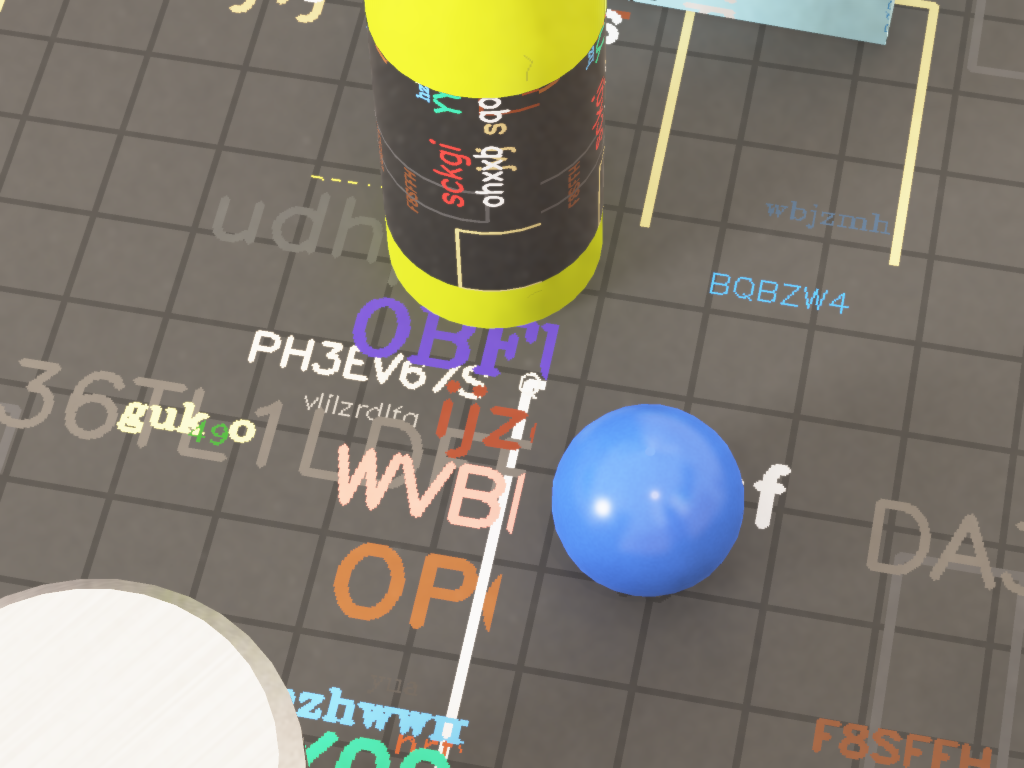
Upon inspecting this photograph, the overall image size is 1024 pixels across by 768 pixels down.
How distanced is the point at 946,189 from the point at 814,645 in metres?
0.122

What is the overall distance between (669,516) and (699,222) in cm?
10.3

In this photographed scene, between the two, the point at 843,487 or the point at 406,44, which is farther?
the point at 843,487

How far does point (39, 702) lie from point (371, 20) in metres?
0.168

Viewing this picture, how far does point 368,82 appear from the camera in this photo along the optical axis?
2.207 ft

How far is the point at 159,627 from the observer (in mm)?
475

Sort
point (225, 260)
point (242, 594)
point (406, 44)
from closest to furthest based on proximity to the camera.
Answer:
point (406, 44), point (242, 594), point (225, 260)

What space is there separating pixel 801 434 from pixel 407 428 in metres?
0.086

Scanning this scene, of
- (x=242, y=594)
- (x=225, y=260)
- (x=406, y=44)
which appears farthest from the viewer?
(x=225, y=260)

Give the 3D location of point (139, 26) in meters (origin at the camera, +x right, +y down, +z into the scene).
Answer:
(-0.089, -0.086, 0.683)

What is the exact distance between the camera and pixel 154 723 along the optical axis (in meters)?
0.465

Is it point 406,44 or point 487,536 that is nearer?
point 406,44

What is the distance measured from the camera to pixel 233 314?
2.096 feet

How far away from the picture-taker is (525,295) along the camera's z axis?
62.6 cm

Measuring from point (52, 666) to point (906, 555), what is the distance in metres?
0.208

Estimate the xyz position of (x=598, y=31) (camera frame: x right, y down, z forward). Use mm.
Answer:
(17, -71, 571)

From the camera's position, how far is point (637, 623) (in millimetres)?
596

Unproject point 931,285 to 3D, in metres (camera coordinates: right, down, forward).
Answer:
(0.094, -0.022, 0.640)

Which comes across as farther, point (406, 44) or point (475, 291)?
point (475, 291)

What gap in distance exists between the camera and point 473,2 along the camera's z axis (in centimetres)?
54.6

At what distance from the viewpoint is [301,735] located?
0.468 metres

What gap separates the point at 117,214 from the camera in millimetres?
654

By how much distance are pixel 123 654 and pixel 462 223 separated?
0.529 feet
